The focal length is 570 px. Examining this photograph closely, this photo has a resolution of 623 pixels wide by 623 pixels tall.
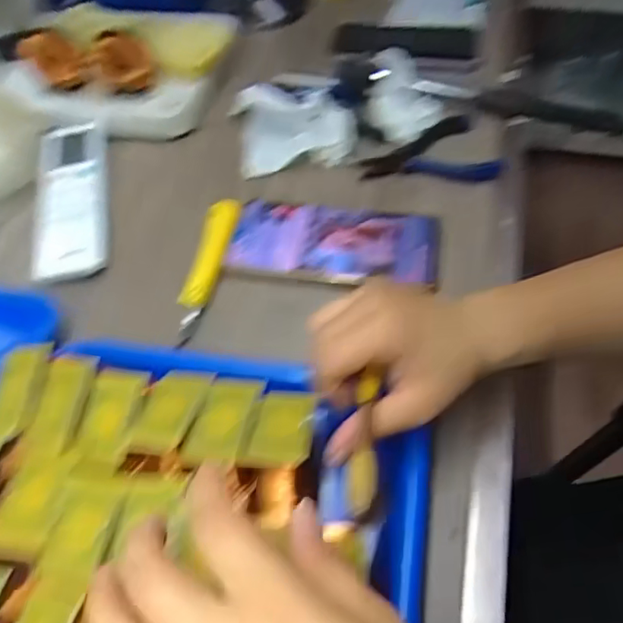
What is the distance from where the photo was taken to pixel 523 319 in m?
0.334

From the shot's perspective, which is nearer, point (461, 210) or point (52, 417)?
point (52, 417)

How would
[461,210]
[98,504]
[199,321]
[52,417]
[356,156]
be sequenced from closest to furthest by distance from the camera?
[98,504], [52,417], [199,321], [461,210], [356,156]

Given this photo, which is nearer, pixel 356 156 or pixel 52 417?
pixel 52 417

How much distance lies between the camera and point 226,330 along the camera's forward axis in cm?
40.7

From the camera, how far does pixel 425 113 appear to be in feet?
1.748

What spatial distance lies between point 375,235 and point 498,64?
2.979 ft

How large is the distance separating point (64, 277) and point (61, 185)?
0.108m

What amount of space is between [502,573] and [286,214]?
0.299 meters

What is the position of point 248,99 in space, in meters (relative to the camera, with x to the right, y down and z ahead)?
(-0.060, -0.199, 0.535)

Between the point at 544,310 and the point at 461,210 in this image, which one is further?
the point at 461,210

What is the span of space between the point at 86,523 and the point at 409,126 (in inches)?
16.68

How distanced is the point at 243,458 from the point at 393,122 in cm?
36.5

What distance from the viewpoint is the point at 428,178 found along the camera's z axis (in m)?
0.499

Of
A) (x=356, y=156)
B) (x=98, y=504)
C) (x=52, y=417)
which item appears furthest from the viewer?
(x=356, y=156)

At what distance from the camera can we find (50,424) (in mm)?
313

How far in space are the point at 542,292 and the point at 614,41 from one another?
1439 millimetres

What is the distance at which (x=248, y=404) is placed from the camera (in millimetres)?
310

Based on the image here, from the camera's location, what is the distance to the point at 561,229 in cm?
137.2

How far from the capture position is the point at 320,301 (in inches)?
16.44

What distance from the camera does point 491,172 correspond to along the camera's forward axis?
49.5 centimetres

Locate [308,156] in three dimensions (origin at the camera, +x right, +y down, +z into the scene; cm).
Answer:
(-0.2, -13.7, 50.5)

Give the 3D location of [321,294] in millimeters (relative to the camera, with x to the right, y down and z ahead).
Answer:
(8, -13, 420)
